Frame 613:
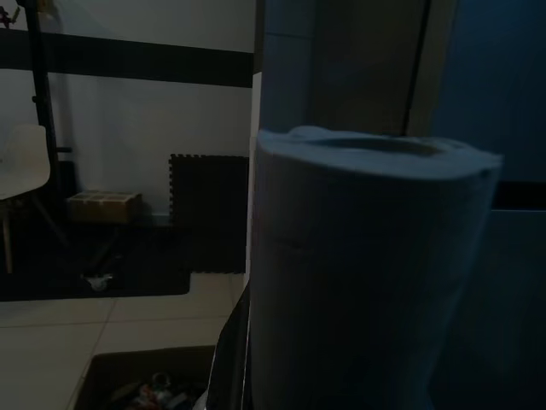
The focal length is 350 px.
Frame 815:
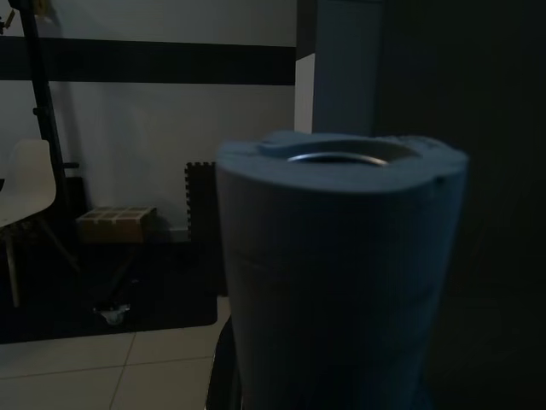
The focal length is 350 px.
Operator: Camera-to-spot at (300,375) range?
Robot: 7.6 centimeters
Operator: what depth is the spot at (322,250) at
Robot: 6.6 centimeters
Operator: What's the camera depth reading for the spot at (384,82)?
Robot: 60.4 centimeters
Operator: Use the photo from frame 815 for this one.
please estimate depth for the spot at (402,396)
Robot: 9.0 centimeters
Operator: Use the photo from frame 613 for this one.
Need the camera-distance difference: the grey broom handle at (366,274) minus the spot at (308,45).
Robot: -75.0 centimeters
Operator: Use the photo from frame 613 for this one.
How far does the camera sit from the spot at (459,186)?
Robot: 6.7 centimeters
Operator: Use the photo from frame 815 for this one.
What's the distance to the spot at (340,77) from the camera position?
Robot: 61.4 centimeters
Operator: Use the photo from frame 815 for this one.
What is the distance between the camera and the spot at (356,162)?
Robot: 9.3 centimeters
